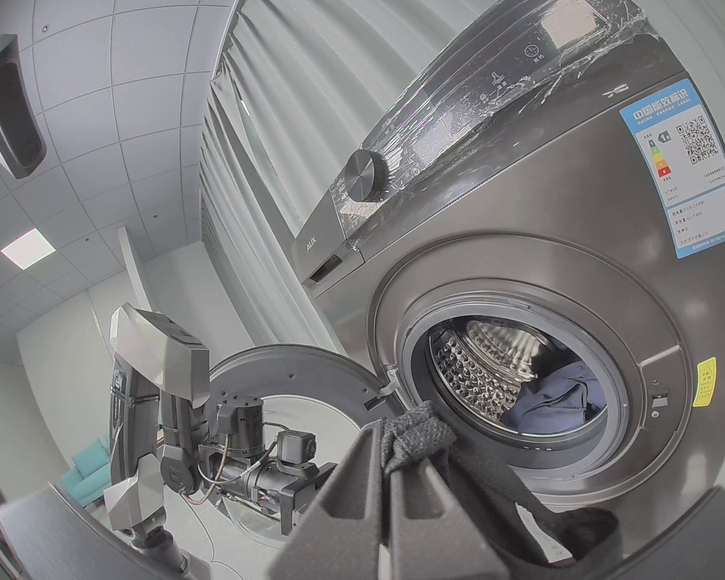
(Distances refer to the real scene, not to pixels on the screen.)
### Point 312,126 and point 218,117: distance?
107.3 centimeters.

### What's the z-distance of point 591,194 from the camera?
12.0 centimeters.

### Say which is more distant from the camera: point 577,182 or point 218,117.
Point 218,117.

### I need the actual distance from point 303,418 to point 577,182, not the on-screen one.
47.6 centimeters.

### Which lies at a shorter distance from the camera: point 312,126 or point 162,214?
Point 312,126.

